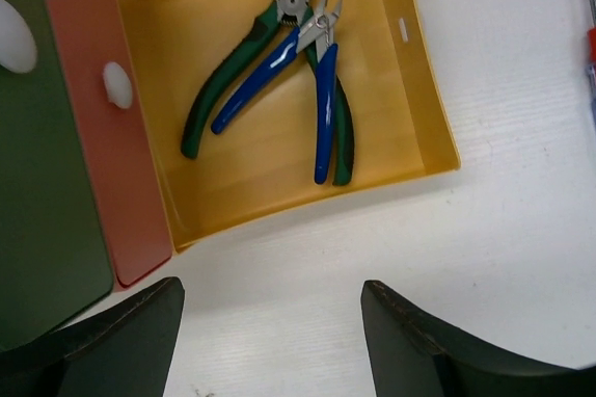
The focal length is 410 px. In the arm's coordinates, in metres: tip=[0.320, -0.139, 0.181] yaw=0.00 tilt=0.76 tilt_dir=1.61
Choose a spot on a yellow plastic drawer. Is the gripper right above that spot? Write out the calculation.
Yellow plastic drawer: pixel (251, 171)
Going straight down, the gripper lands at: (287, 236)
Gap right in the image ≈ -0.026 m
Gap up in the image ≈ 0.049 m
Image right, in the arm's axes = (cos(yaw), sin(yaw)) = (cos(0.00), sin(0.00)) = (1.000, 0.000)
Image up, in the arm's axes = (-sin(yaw), cos(yaw)) = (0.000, 1.000)
Move = gap right × image right + gap up × image up = -0.026 × (1.000, 0.000) + 0.049 × (0.000, 1.000) = (-0.026, 0.049) m
New position = tip + move = (0.320, -0.139) + (-0.026, 0.049) = (0.294, -0.090) m
Length of the move = √((-0.026)² + 0.049²) = 0.055 m
Lined up (within 0.02 m)? 0.055 ≥ 0.02, so no
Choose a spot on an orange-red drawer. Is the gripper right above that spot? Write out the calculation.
Orange-red drawer: pixel (89, 37)
Going straight down, the gripper lands at: (287, 236)
Gap right in the image ≈ -0.086 m
Gap up in the image ≈ 0.104 m
Image right, in the arm's axes = (cos(yaw), sin(yaw)) = (cos(0.00), sin(0.00)) = (1.000, 0.000)
Image up, in the arm's axes = (-sin(yaw), cos(yaw)) = (0.000, 1.000)
Move = gap right × image right + gap up × image up = -0.086 × (1.000, 0.000) + 0.104 × (0.000, 1.000) = (-0.086, 0.104) m
New position = tip + move = (0.320, -0.139) + (-0.086, 0.104) = (0.234, -0.035) m
Length of the move = √((-0.086)² + 0.104²) = 0.135 m
Lined up (within 0.02 m)? 0.135 ≥ 0.02, so no
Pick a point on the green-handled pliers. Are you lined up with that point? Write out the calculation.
Green-handled pliers: pixel (291, 8)
Going straight down, the gripper lands at: (287, 236)
Gap right in the image ≈ 0.003 m
Gap up in the image ≈ 0.158 m
Image right, in the arm's axes = (cos(yaw), sin(yaw)) = (cos(0.00), sin(0.00)) = (1.000, 0.000)
Image up, in the arm's axes = (-sin(yaw), cos(yaw)) = (0.000, 1.000)
Move = gap right × image right + gap up × image up = 0.003 × (1.000, 0.000) + 0.158 × (0.000, 1.000) = (0.003, 0.158) m
New position = tip + move = (0.320, -0.139) + (0.003, 0.158) = (0.323, 0.019) m
Length of the move = √(0.003² + 0.158²) = 0.158 m
Lined up (within 0.02 m)? 0.158 ≥ 0.02, so no
